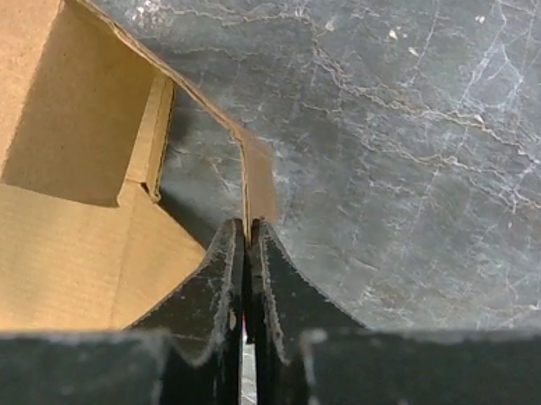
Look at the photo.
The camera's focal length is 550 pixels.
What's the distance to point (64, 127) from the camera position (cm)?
15 centimeters.
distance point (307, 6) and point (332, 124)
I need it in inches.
Roughly 2 inches in a straight line.
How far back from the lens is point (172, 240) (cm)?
Somewhere near 24 centimeters.
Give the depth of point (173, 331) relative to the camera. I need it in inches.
The depth is 3 inches.
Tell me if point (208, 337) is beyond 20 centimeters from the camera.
No
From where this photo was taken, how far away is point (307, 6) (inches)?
9 inches or so.
